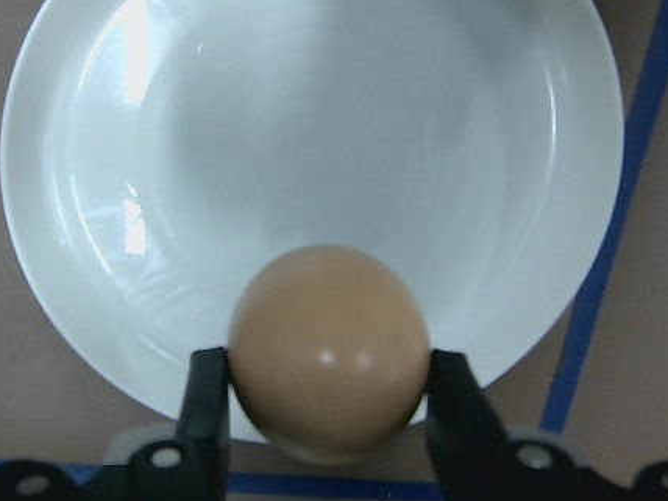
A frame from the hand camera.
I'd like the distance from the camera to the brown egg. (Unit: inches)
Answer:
5.4
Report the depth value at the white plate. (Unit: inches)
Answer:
8.5
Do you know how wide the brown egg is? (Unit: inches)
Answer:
1.6
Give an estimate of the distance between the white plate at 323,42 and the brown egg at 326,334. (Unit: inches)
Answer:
4.1
